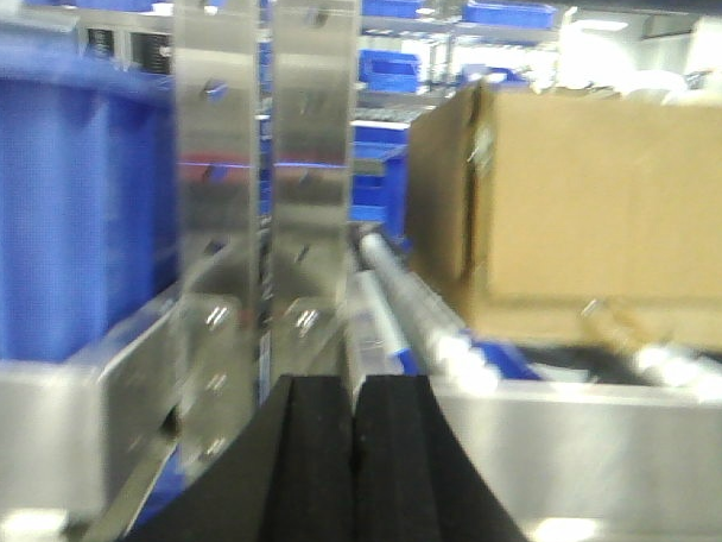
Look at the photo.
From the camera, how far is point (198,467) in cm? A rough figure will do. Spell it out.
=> forty-one centimetres
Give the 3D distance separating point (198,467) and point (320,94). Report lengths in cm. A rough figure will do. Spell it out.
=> twenty-six centimetres
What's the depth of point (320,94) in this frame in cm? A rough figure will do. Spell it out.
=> thirty-five centimetres
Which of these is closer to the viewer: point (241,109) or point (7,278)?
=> point (7,278)
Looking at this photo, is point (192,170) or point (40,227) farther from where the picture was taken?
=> point (192,170)
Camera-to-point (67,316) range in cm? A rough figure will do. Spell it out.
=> twenty-nine centimetres
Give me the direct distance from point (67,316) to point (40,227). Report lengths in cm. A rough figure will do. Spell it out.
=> five centimetres
